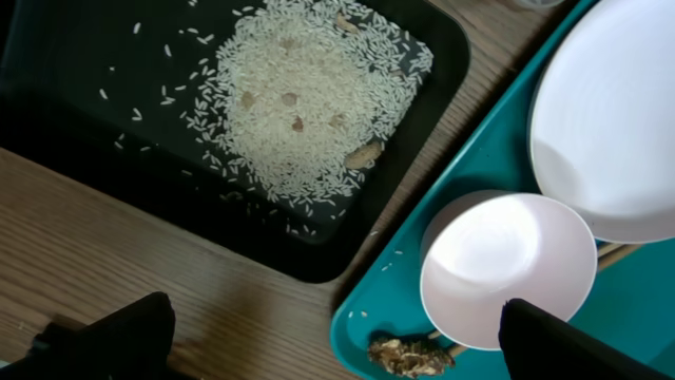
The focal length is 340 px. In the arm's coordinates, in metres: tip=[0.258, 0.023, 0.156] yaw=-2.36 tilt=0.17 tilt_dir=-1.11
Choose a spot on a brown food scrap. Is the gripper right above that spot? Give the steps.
Brown food scrap: at (369, 152)
Going straight down, the gripper lands at: (325, 174)
Error right in the image ≈ 0.031 m
Error up in the image ≈ 0.017 m
Image right, in the arm's axes = (cos(yaw), sin(yaw)) = (cos(-2.36), sin(-2.36)) = (-0.710, -0.704)
Image up, in the arm's axes = (-sin(yaw), cos(yaw)) = (0.704, -0.710)
Move = error right · image right + error up · image up = 0.031 · (-0.710, -0.704) + 0.017 · (0.704, -0.710) = (-0.010, -0.034) m
Target = tip + move = (0.258, 0.023) + (-0.010, -0.034) = (0.248, -0.011) m
Distance to move = √((-0.010)² + (-0.034)²) = 0.035 m
Lined up (within 0.02 m)? 0.035 ≥ 0.02, so no
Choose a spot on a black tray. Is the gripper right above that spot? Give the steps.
Black tray: at (69, 38)
Going straight down, the gripper lands at: (325, 174)
Error right in the image ≈ -0.163 m
Error up in the image ≈ 0.090 m
Image right, in the arm's axes = (cos(yaw), sin(yaw)) = (cos(-2.36), sin(-2.36)) = (-0.710, -0.704)
Image up, in the arm's axes = (-sin(yaw), cos(yaw)) = (0.704, -0.710)
Move = error right · image right + error up · image up = -0.163 · (-0.710, -0.704) + 0.090 · (0.704, -0.710) = (0.179, 0.051) m
Target = tip + move = (0.258, 0.023) + (0.179, 0.051) = (0.437, 0.074) m
Distance to move = √(0.179² + 0.051²) = 0.186 m
Lined up (within 0.02 m)? 0.186 ≥ 0.02, so no
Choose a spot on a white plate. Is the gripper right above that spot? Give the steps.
White plate: at (603, 112)
Going straight down, the gripper lands at: (325, 174)
Error right in the image ≈ 0.199 m
Error up in the image ≈ 0.045 m
Image right, in the arm's axes = (cos(yaw), sin(yaw)) = (cos(-2.36), sin(-2.36)) = (-0.710, -0.704)
Image up, in the arm's axes = (-sin(yaw), cos(yaw)) = (0.704, -0.710)
Move = error right · image right + error up · image up = 0.199 · (-0.710, -0.704) + 0.045 · (0.704, -0.710) = (-0.110, -0.172) m
Target = tip + move = (0.258, 0.023) + (-0.110, -0.172) = (0.148, -0.149) m
Distance to move = √((-0.110)² + (-0.172)²) = 0.204 m
Lined up (within 0.02 m)? 0.204 ≥ 0.02, so no
